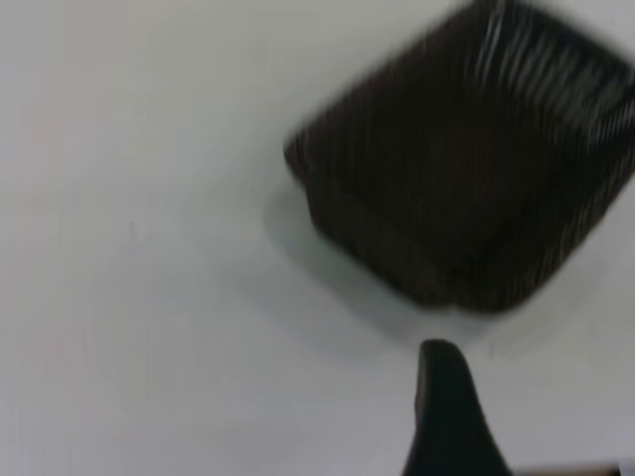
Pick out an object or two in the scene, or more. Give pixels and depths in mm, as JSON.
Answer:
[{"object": "basket", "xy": [466, 169], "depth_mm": 534}]

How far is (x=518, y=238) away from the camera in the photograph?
1.622 ft

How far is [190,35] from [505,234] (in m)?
0.357

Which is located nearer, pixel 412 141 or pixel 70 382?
pixel 70 382

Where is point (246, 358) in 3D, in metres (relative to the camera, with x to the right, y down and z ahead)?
(-0.056, 0.082, 0.443)

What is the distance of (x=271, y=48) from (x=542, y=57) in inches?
10.01

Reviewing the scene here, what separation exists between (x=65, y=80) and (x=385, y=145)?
11.55 inches

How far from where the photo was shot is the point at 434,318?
0.474 metres

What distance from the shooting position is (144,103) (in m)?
0.550

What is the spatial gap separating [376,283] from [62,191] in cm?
26.4

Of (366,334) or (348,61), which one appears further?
(348,61)

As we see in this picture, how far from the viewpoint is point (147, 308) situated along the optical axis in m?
0.453

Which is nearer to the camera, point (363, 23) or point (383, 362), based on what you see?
point (383, 362)

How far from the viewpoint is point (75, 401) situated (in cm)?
41.5

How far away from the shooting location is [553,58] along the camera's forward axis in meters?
0.513

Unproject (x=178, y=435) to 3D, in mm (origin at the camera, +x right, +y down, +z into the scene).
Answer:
(-98, 128, 412)

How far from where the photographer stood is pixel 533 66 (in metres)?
0.530

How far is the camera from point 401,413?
1.429 feet
